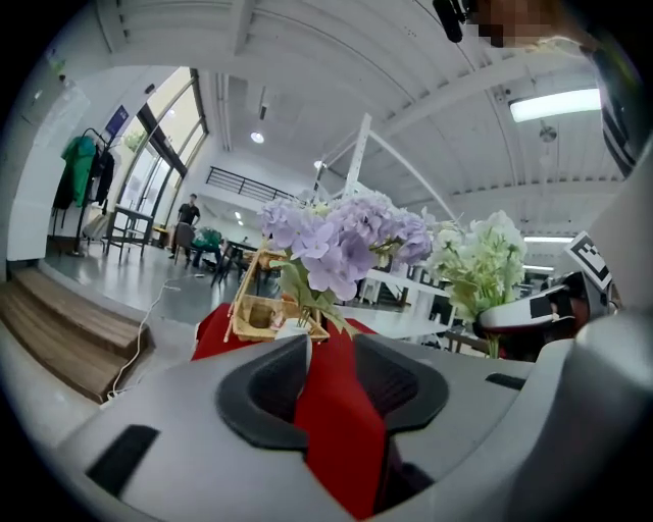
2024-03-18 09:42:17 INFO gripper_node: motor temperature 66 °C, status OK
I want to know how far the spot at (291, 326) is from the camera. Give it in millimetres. 197 mm
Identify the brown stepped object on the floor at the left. It is a set of wooden steps.
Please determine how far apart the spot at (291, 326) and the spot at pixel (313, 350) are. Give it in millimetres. 219 mm
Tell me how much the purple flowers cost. The photo can't show what the purple flowers cost.
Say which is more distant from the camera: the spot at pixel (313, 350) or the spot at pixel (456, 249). the spot at pixel (313, 350)
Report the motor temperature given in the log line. The logged motor temperature is 66 °C.
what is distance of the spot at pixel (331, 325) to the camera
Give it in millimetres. 575 mm
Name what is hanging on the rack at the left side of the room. Clothes, including a green garment
